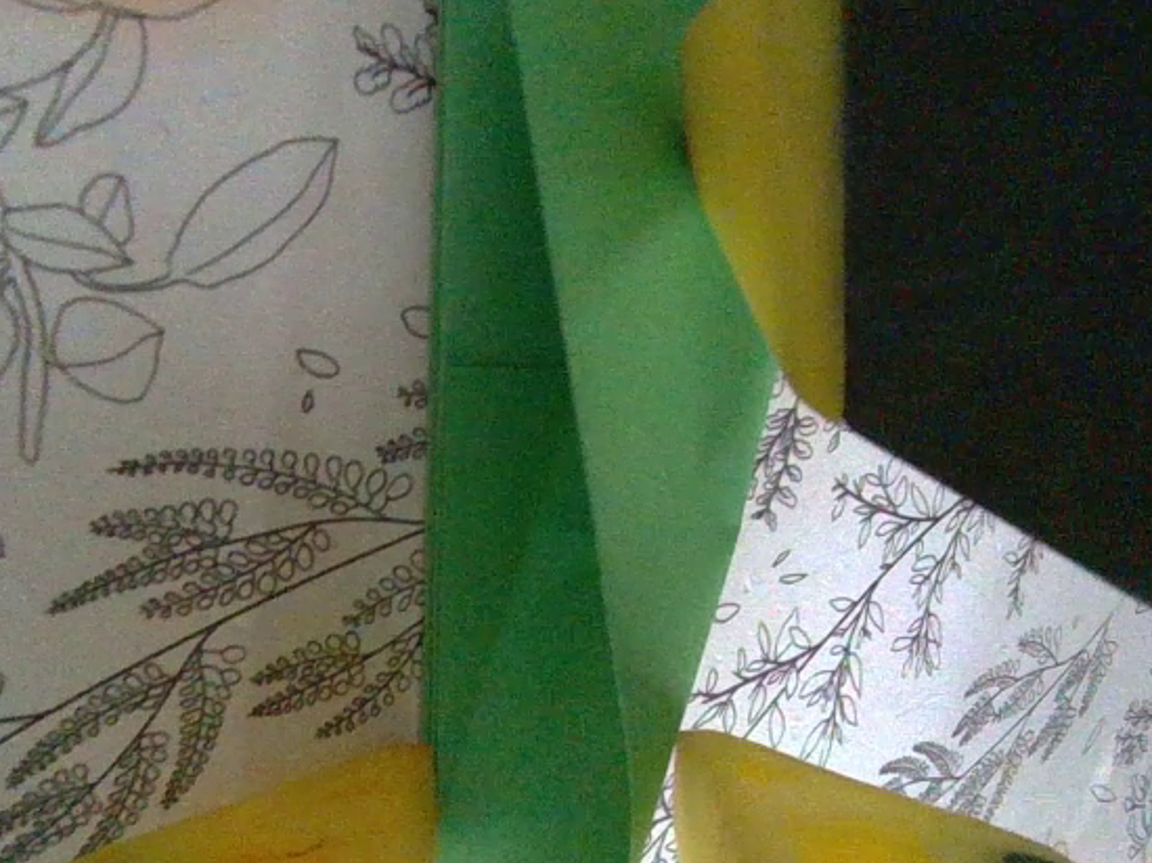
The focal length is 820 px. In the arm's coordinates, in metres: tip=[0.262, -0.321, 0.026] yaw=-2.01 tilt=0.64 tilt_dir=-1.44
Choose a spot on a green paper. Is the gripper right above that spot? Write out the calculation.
Green paper: at (591, 455)
Where the gripper would land: (533, 757)
Offset right in the image: about 0.004 m
Offset up in the image: about 0.037 m
Image right, in the arm's axes = (cos(yaw), sin(yaw)) = (cos(-2.01), sin(-2.01)) = (-0.425, -0.905)
Image up, in the arm's axes = (-sin(yaw), cos(yaw)) = (0.905, -0.425)
Move = offset right * image right + offset up * image up = 0.004 * (-0.425, -0.905) + 0.037 * (0.905, -0.425) = (0.032, -0.019) m
Target = tip + move = (0.262, -0.321) + (0.032, -0.019) = (0.294, -0.340) m
Distance to move = sqrt(0.032^2 + (-0.019)^2) = 0.037 m
Lined up (within 0.02 m)? 0.037 >= 0.02, so no
